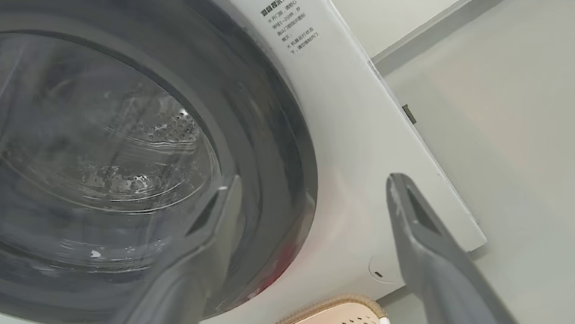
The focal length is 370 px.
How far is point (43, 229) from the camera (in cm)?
44.7
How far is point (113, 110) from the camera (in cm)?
37.7
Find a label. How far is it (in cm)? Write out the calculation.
Position in the image: (284, 15)
Opposite edges: (274, 0), (306, 45)
Size in pixels = sqrt((306 - 274)^2 + (45 - 0)^2) = 55 px
Actual size: about 4.5 cm
Distance from the camera = focal length * actual size / size in pixels = 370 * 4.5 / 55 = 30.3 cm
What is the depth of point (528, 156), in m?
0.63
